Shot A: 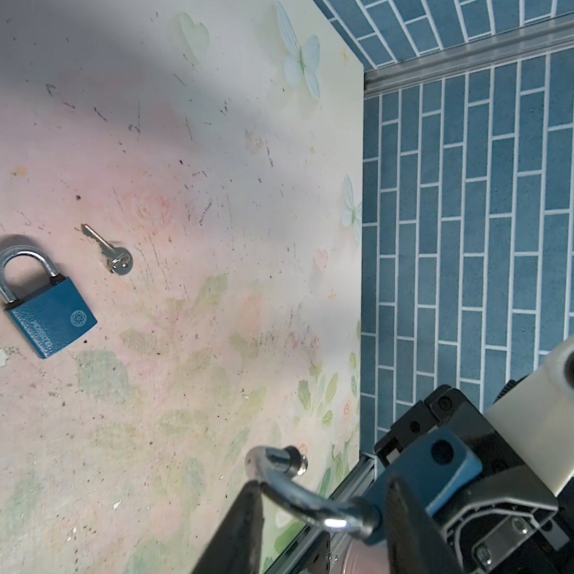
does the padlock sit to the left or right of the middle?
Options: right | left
left
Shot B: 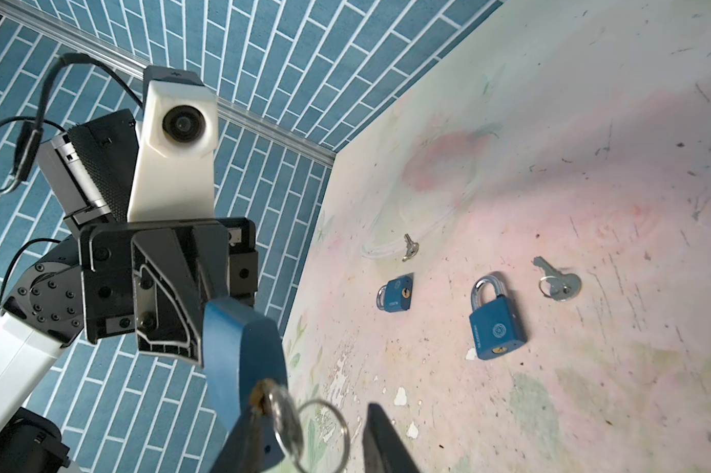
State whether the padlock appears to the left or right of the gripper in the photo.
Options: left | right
right
